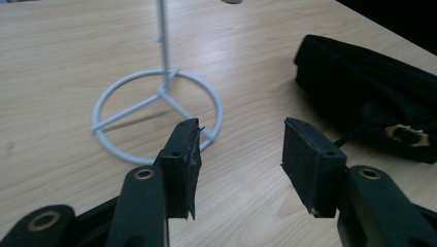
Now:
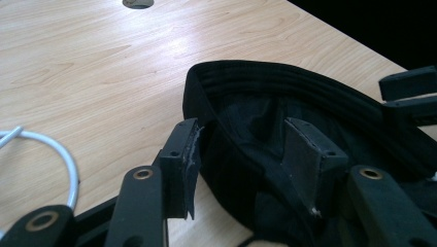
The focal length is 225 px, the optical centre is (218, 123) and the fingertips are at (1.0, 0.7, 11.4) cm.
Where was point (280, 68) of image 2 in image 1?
[356, 50]
